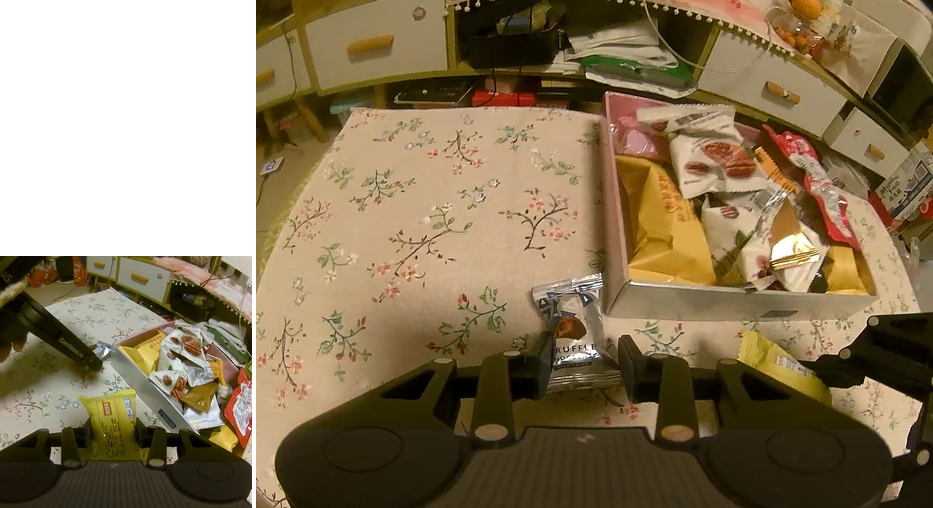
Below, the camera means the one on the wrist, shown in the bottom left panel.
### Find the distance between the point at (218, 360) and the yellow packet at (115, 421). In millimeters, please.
~198 mm.

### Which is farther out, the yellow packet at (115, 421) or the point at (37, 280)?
The point at (37, 280).

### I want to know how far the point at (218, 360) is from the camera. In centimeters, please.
~20 cm.

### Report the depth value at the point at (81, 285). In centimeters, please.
~114 cm.

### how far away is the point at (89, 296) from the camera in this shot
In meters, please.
~0.37 m.

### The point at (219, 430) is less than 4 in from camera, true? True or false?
False.

